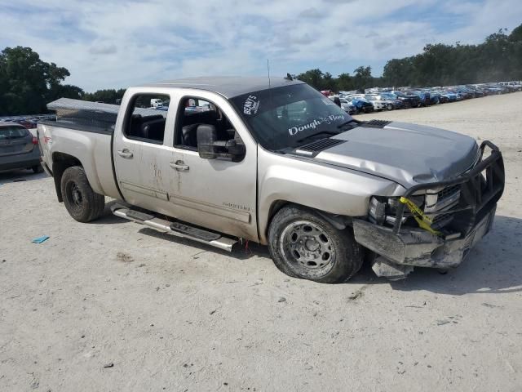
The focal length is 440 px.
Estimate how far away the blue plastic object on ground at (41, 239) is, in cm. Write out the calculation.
Opposite edges: (32, 242), (49, 236)
Physical span ≈ 24.7 cm
Apparent span = √((49 − 32)² + (242 − 236)²) = 18 px
Depth = focal length × physical span / apparent span = 440 × 24.7 / 18 = 603.8 cm
